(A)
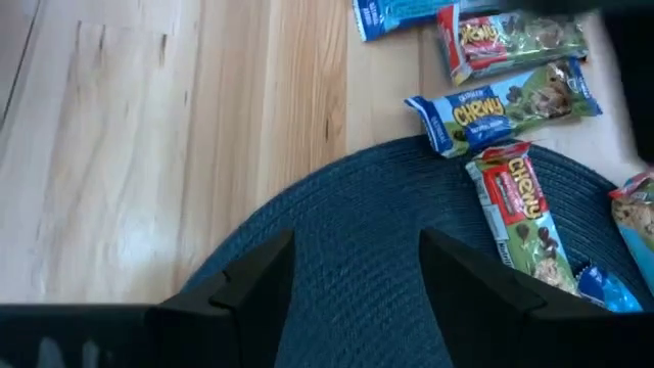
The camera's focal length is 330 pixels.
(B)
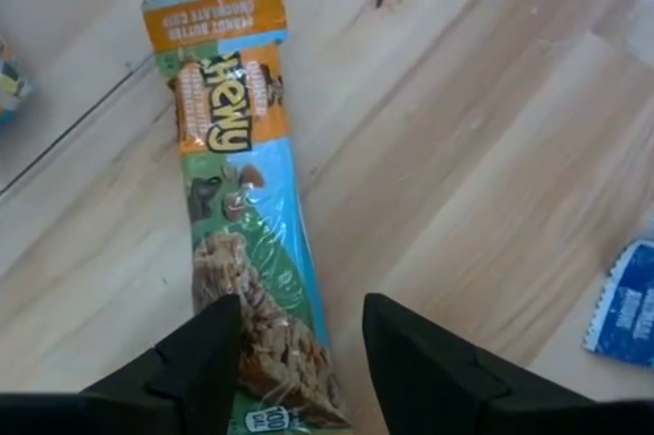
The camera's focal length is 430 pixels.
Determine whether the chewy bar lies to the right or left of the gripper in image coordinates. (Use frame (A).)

Right

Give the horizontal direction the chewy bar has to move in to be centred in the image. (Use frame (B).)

Right

